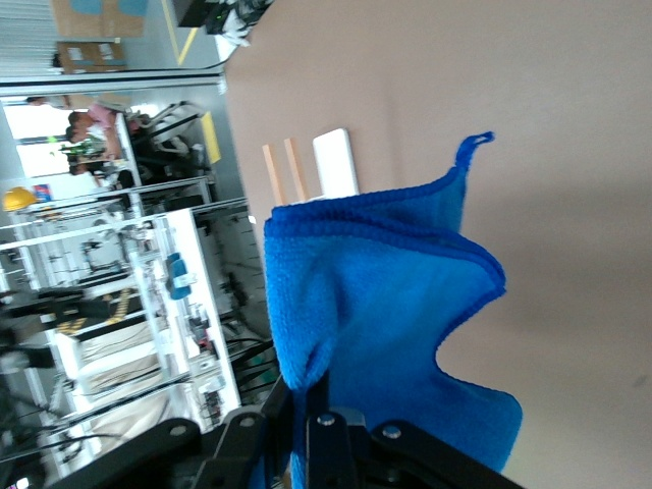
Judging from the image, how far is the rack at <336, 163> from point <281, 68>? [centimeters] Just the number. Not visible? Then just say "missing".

30.3

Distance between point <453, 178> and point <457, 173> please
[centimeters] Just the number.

0.3

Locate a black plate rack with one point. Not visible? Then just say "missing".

missing

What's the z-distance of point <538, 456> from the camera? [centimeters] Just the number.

55.2

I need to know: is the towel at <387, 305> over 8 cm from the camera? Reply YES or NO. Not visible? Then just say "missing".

YES.

